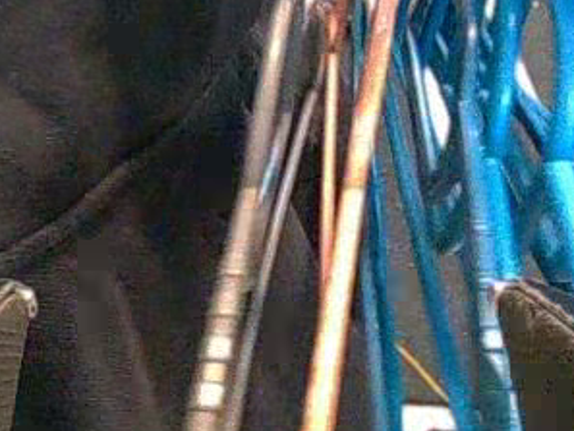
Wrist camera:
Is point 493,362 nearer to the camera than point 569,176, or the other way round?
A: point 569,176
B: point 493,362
B

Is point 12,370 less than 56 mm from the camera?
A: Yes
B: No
B

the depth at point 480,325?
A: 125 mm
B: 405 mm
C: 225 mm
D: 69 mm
A

